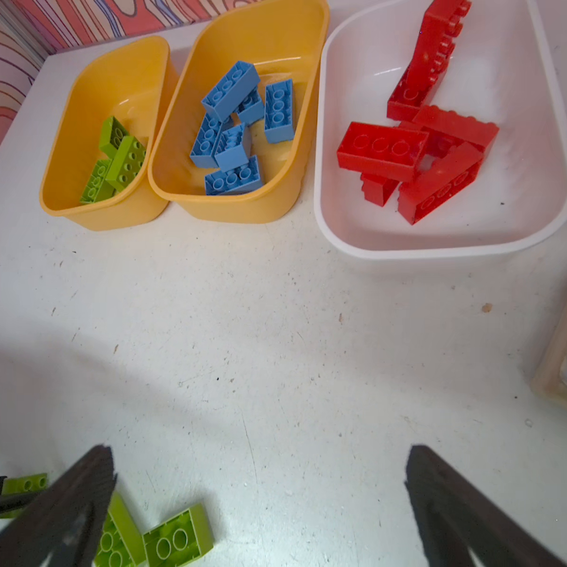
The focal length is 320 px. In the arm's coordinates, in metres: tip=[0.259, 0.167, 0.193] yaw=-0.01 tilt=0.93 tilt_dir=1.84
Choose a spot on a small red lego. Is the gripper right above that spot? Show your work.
Small red lego: pixel (382, 150)
Going straight down, the gripper lands at: (333, 441)
Gap right in the picture ≈ 0.068 m
Gap up in the picture ≈ 0.203 m
Picture right, in the arm's axes = (cos(yaw), sin(yaw)) = (cos(-0.01), sin(-0.01)) = (1.000, -0.010)
Picture up, in the arm's axes = (-sin(yaw), cos(yaw)) = (0.010, 1.000)
Move = gap right × picture right + gap up × picture up = 0.068 × (1.000, -0.010) + 0.203 × (0.010, 1.000) = (0.070, 0.202) m
New position = tip + move = (0.259, 0.167) + (0.070, 0.202) = (0.329, 0.369) m
Distance to move = √(0.070² + 0.202²) = 0.214 m
Lined up (within 0.02 m)? 0.214 ≥ 0.02, so no
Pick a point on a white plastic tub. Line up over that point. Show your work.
White plastic tub: pixel (517, 203)
Going straight down, the gripper lands at: (333, 441)
Gap right in the picture ≈ 0.162 m
Gap up in the picture ≈ 0.161 m
Picture right, in the arm's axes = (cos(yaw), sin(yaw)) = (cos(-0.01), sin(-0.01)) = (1.000, -0.010)
Picture up, in the arm's axes = (-sin(yaw), cos(yaw)) = (0.010, 1.000)
Move = gap right × picture right + gap up × picture up = 0.162 × (1.000, -0.010) + 0.161 × (0.010, 1.000) = (0.164, 0.159) m
New position = tip + move = (0.259, 0.167) + (0.164, 0.159) = (0.423, 0.326) m
Distance to move = √(0.164² + 0.159²) = 0.228 m
Lined up before the move (within 0.02 m)? 0.228 ≥ 0.02, so no
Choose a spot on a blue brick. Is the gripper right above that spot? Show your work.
Blue brick: pixel (237, 83)
Going straight down, the gripper lands at: (333, 441)
Gap right in the picture ≈ -0.062 m
Gap up in the picture ≈ 0.335 m
Picture right, in the arm's axes = (cos(yaw), sin(yaw)) = (cos(-0.01), sin(-0.01)) = (1.000, -0.010)
Picture up, in the arm's axes = (-sin(yaw), cos(yaw)) = (0.010, 1.000)
Move = gap right × picture right + gap up × picture up = -0.062 × (1.000, -0.010) + 0.335 × (0.010, 1.000) = (-0.059, 0.336) m
New position = tip + move = (0.259, 0.167) + (-0.059, 0.336) = (0.200, 0.503) m
Distance to move = √((-0.059)² + 0.336²) = 0.341 m
Lined up (within 0.02 m)? 0.341 ≥ 0.02, so no
